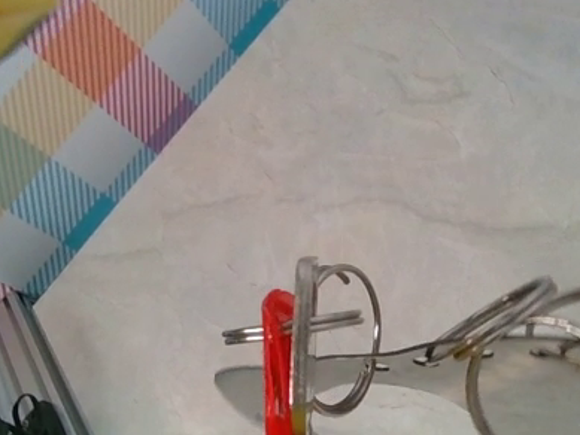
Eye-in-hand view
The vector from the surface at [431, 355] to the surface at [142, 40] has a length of 20.9 in.
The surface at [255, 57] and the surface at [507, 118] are 13.6 in apart.
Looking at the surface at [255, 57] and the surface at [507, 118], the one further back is the surface at [255, 57].
